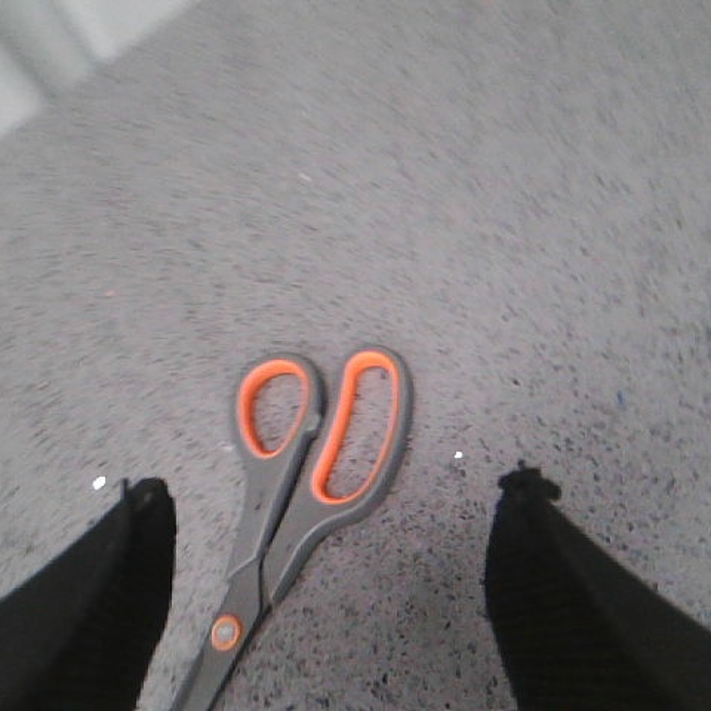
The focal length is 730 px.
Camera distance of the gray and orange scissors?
10.8 in
